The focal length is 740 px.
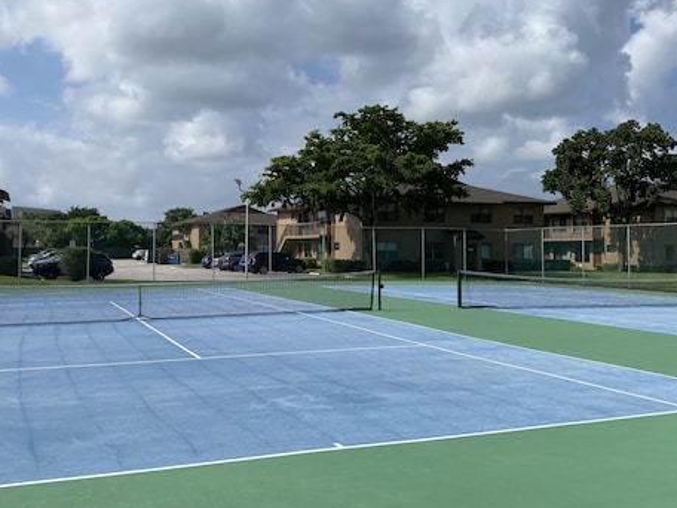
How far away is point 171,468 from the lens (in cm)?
631

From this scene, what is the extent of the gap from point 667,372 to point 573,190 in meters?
47.7

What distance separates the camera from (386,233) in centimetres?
5146

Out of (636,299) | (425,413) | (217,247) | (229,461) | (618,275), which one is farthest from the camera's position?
(217,247)

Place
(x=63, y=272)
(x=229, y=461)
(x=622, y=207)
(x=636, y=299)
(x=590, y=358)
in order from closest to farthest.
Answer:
(x=229, y=461) < (x=590, y=358) < (x=636, y=299) < (x=63, y=272) < (x=622, y=207)

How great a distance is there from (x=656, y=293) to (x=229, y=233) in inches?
1763

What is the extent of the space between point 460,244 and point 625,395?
4370 centimetres

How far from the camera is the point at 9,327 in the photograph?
17.0m

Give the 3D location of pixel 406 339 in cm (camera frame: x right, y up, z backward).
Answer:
(136, -172, -1524)

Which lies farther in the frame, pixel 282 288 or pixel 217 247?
pixel 217 247

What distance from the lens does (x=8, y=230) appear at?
53512mm

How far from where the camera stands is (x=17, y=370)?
1112cm

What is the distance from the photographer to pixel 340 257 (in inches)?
2078

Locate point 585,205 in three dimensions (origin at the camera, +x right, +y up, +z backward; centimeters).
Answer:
(1863, 367, -5688)

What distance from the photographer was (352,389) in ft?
32.3

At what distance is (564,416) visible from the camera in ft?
27.6

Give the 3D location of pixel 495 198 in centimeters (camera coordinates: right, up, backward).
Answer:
(1219, 436, -5845)

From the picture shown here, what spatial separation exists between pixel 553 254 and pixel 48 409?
56854 millimetres

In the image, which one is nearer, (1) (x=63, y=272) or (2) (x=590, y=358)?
(2) (x=590, y=358)

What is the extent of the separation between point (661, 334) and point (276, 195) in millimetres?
30013

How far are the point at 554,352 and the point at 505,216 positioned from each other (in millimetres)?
46371

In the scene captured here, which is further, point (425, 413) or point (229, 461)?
point (425, 413)

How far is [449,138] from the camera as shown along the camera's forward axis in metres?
45.6
